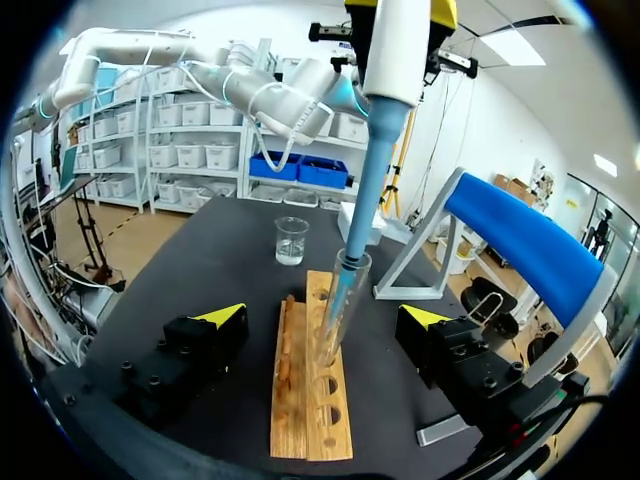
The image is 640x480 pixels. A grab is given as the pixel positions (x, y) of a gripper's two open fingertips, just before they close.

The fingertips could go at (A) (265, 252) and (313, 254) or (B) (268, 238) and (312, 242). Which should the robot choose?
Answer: B

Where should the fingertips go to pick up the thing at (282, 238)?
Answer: [[269, 235], [311, 240]]

